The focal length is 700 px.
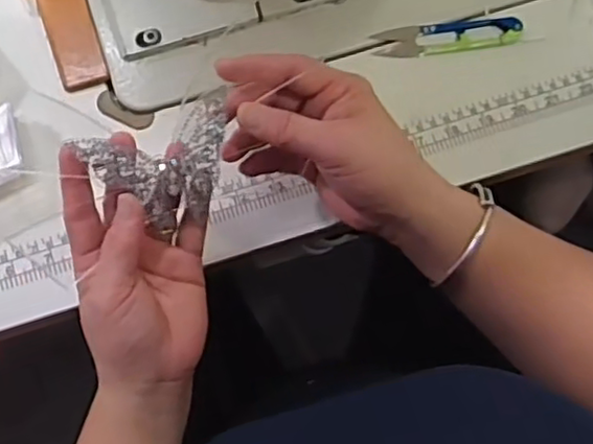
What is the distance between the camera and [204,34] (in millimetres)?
477

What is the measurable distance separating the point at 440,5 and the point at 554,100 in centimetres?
10.4

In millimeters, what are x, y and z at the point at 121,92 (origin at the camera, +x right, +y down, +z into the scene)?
(-122, -91, 475)

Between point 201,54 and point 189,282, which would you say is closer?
point 189,282

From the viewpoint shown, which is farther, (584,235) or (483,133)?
(584,235)

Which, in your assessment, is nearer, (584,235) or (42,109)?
(42,109)

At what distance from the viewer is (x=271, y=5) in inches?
19.05

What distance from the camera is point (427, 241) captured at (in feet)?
1.315

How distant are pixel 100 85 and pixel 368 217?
214 millimetres

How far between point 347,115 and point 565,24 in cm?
22.7

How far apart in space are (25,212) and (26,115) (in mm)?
68

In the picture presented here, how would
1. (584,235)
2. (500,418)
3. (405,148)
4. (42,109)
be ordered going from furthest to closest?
(584,235) → (42,109) → (405,148) → (500,418)

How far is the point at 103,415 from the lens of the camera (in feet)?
1.284

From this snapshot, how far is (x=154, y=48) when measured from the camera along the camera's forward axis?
1.549 feet

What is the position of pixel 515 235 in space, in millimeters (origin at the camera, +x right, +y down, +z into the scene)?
(124, 7, 417)

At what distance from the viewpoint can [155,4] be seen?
0.471 metres

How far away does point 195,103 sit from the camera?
37.2cm

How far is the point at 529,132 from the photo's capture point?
1.631ft

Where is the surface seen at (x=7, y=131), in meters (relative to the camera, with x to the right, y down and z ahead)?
(-0.195, -0.061, 0.453)

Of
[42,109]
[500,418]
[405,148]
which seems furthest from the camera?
[42,109]

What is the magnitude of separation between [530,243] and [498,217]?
0.023 metres

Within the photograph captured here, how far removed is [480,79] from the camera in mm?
504

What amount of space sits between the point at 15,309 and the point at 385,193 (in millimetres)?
247
